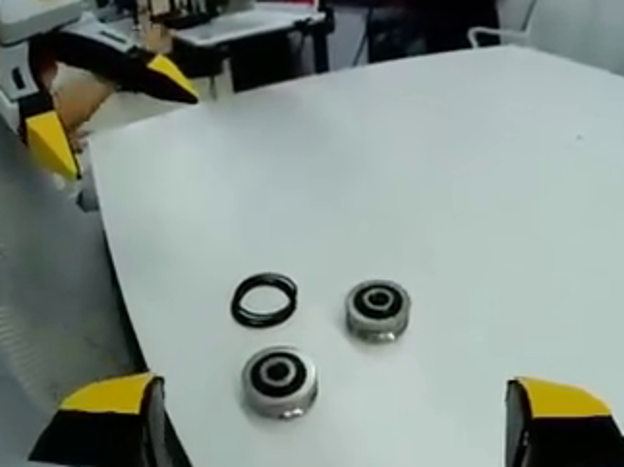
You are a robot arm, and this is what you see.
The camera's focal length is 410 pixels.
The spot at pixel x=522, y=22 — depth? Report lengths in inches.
73.9 inches
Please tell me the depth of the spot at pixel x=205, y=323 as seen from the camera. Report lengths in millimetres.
272 millimetres
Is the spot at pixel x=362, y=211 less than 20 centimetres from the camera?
no
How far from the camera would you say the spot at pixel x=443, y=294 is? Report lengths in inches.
11.0 inches
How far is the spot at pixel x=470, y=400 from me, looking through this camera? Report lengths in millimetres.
210 millimetres
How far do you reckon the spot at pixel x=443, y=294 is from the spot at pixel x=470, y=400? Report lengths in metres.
0.089 metres
